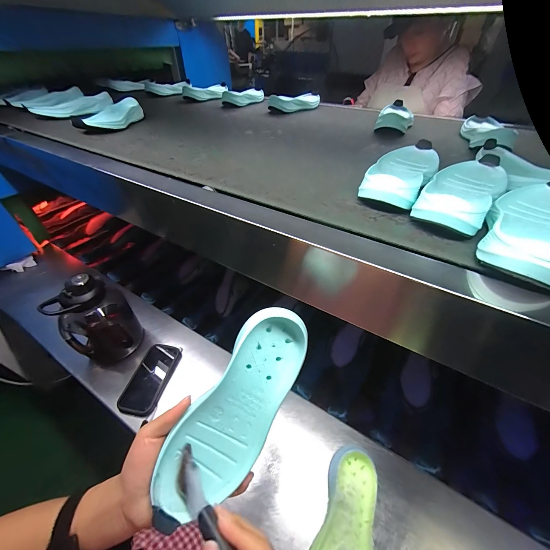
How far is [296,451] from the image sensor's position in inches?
26.06

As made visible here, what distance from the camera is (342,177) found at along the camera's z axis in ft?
1.305

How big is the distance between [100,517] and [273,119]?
31.73 inches

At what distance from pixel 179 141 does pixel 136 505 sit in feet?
1.974

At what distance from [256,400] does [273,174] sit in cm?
32.2

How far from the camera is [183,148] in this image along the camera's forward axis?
52.0 centimetres

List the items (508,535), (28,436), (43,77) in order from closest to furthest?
(508,535) < (43,77) < (28,436)

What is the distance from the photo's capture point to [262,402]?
0.262m

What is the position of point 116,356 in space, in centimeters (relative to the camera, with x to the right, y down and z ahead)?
(-39.5, 20.4, 62.2)

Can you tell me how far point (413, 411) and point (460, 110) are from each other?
1.071 meters

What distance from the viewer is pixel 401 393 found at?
616mm

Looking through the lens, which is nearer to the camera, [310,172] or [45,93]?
[310,172]

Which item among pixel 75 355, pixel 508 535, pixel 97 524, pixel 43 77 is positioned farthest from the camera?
pixel 43 77

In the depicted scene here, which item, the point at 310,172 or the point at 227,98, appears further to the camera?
the point at 227,98

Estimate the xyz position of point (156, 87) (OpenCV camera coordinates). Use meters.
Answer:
(-0.495, -0.780, 1.036)

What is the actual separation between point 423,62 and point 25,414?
261.5 centimetres

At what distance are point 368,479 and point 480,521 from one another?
7.56 inches

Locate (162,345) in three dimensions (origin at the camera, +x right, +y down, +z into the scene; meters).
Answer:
(-0.288, 0.179, 0.638)

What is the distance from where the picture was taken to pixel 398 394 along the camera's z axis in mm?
618

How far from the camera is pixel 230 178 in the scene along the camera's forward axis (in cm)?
39.3

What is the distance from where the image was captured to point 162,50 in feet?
3.453

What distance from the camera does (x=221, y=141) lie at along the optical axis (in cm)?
52.9

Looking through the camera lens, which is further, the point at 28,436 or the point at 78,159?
the point at 28,436
